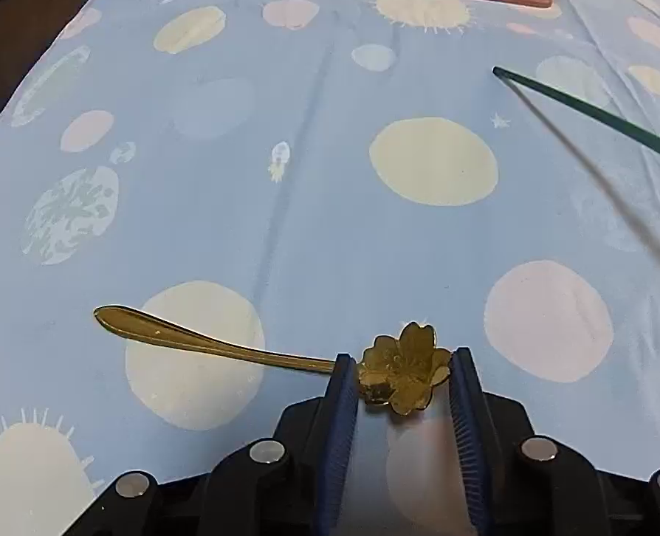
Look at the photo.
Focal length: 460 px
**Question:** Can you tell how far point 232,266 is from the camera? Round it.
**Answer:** 0.16 m

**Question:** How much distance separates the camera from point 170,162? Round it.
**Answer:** 0.18 m

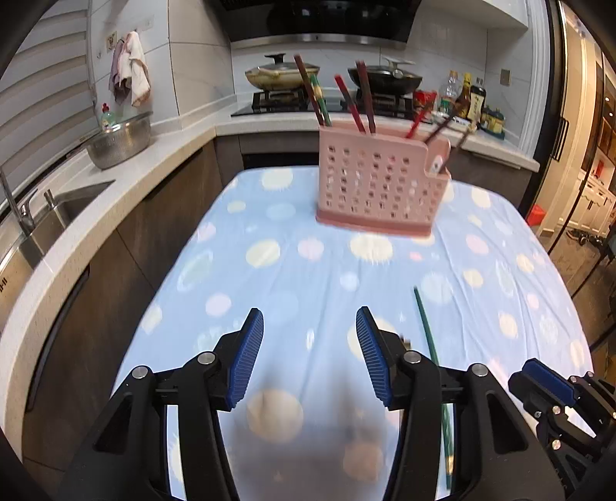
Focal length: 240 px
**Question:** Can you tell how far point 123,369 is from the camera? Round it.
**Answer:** 0.18 m

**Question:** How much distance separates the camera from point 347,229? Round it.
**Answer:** 0.34 m

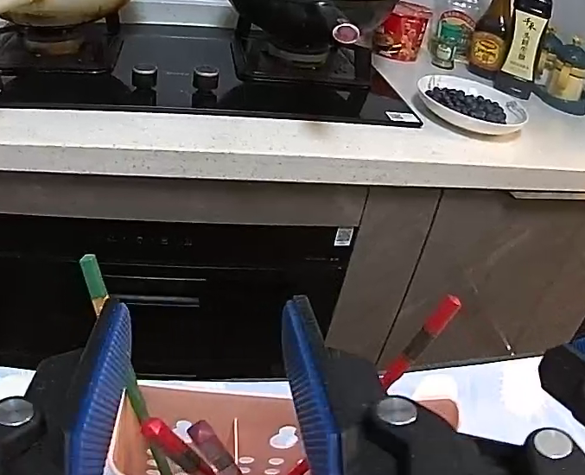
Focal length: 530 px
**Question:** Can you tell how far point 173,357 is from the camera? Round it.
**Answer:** 0.89 m

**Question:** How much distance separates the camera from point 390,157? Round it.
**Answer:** 0.70 m

